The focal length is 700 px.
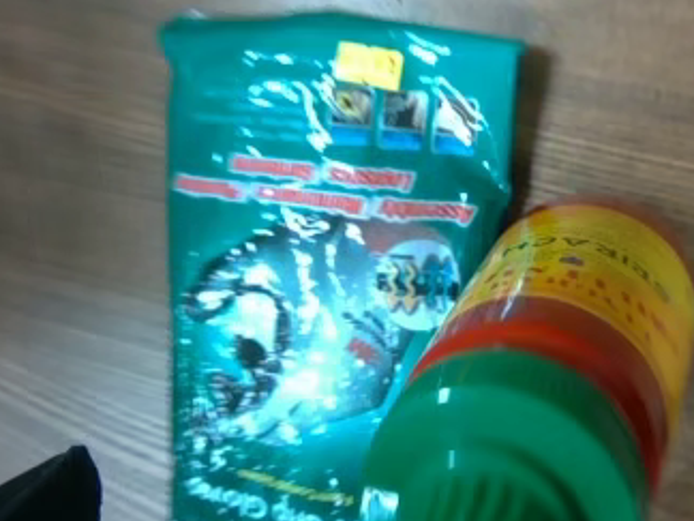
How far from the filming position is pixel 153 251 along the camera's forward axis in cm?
30.8

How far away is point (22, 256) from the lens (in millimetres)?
341

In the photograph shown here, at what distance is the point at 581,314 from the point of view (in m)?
0.131

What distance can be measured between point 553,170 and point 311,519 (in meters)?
0.162

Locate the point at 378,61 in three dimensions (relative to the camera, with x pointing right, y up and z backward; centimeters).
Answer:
(1.1, 6.5, -22.6)

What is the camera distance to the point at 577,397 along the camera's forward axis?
0.112m

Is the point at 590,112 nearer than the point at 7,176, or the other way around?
the point at 590,112

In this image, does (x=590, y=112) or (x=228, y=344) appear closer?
(x=590, y=112)

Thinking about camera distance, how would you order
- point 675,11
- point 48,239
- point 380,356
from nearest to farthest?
point 675,11 → point 380,356 → point 48,239

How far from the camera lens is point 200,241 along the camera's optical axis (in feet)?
0.889

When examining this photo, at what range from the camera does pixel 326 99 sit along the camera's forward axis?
0.769 ft

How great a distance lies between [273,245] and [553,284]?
13.4 cm

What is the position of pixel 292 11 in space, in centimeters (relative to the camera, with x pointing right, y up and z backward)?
(-2.0, 9.2, -25.8)

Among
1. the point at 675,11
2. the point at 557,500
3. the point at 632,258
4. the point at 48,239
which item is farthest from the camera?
the point at 48,239

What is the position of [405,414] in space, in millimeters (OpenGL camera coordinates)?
(11, -27, -122)

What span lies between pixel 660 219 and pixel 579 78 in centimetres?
5.3

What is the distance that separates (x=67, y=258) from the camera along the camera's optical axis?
0.329 m

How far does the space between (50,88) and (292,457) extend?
189 mm

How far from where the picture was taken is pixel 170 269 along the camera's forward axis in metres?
0.283

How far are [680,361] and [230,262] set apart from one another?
16.5cm

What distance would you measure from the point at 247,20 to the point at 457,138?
0.326 ft

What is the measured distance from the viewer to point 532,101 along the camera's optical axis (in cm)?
22.6
